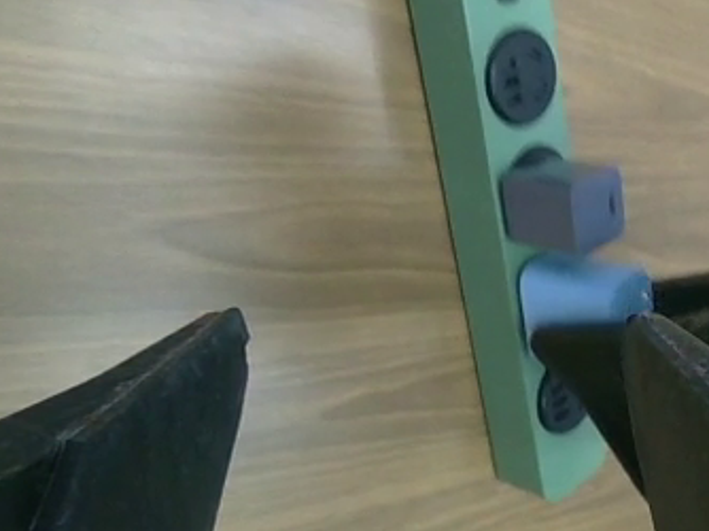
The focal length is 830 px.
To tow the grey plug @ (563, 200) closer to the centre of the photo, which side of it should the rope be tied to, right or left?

left

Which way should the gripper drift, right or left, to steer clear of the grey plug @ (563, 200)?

left

